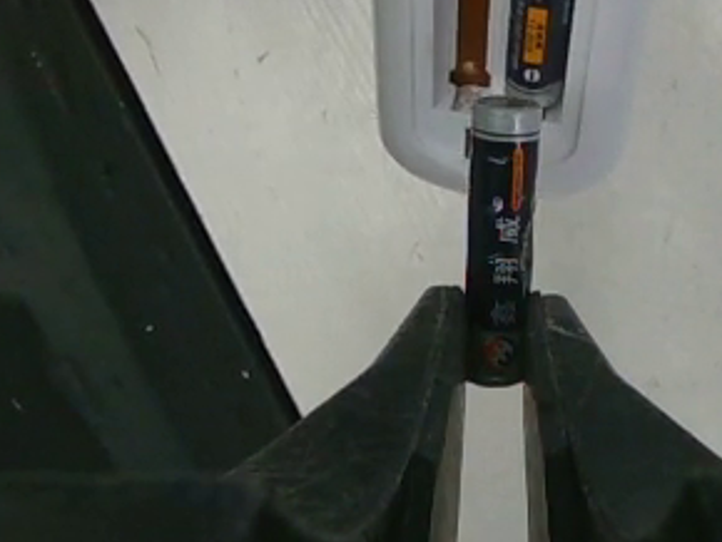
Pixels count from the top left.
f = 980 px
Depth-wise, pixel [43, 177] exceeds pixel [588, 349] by 0.217m.
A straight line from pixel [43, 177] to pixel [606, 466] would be 0.282m long.
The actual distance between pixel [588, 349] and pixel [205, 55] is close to 0.218m.
